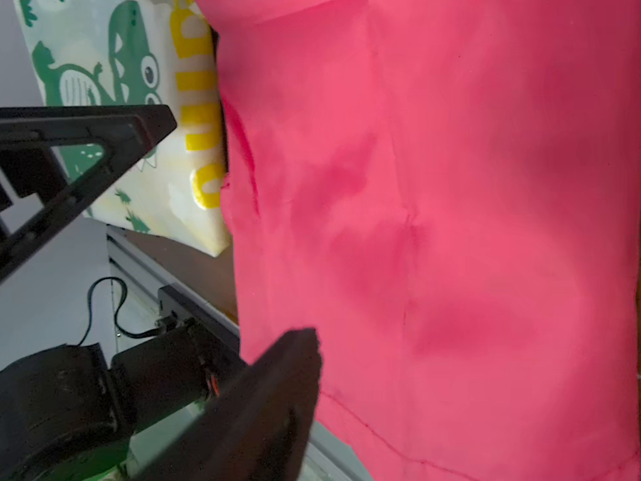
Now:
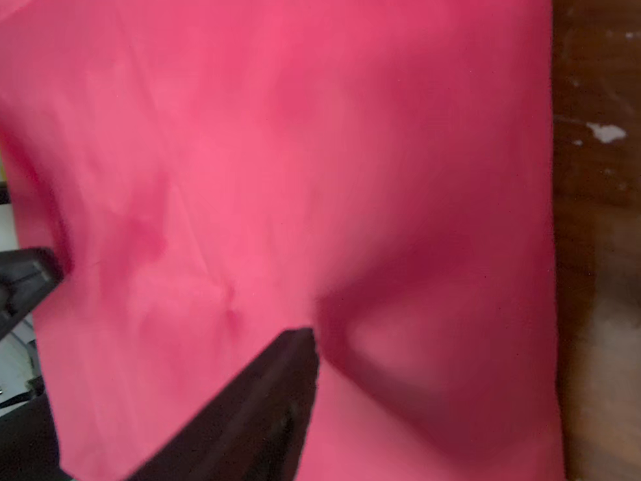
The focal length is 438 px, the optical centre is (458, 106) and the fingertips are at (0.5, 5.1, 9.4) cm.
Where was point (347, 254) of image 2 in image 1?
[510, 187]
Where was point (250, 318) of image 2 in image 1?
[429, 230]
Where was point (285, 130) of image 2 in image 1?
[479, 107]
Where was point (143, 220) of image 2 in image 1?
[346, 168]
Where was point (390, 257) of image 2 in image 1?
[538, 192]
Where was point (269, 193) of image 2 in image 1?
[453, 149]
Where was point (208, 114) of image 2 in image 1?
[422, 95]
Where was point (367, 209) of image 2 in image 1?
[523, 159]
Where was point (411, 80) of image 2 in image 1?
[563, 80]
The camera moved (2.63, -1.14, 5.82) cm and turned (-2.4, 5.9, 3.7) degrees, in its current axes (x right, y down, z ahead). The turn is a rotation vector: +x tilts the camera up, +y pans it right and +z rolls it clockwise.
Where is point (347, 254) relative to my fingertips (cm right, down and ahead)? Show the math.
In image 1: (510, 187)
Lens distortion: small
Without the rotation = (510, 187) rotated by (2.4, -5.9, -3.7) degrees = (469, 166)
Parallax in x = 469 − 347 = 122 px
Pixels from centre = 469 − 458 = 11 px
Depth = (focal length × move right − pixels from centre × move ahead) / parallax = (438 × 2.63 − 11 × 5.82) / 122 = (1151.94 − 64.02) / 122 = 1087.92 / 122 = 8.9 cm
Right of the camera ≈ -2.3 cm
Down from the camera ≈ 2.8 cm
From the fingertips = (right, down, depth) − fingertips = (-2.3, 2.8, 8.9) − (0.5, 5.1, 9.4) = (-2.8, -2.3, -0.5) cm
Between the fingers? no
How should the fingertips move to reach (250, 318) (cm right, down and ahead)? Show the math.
In image 1: (429, 230)
Lens distortion: small
Without the rotation = (429, 230) rotated by (2.4, -5.9, -3.7) degrees = (391, 215)
Parallax in x = 391 − 250 = 141 px
Pixels from centre = 391 − 458 = -67 px
Depth = (focal length × move right − pixels from centre × move ahead) / parallax = (438 × 2.63 − (-67) × 5.82) / 141 = (1151.94 − (-389.94)) / 141 = 1541.88 / 141 = 10.9 cm
Right of the camera ≈ -5.2 cm
Down from the camera ≈ 4.9 cm
From the fingertips = (right, down, depth) − fingertips = (-5.2, 4.9, 10.9) − (0.5, 5.1, 9.4) = (-5.7, -0.2, 1.5) cm
Between the fingers? no
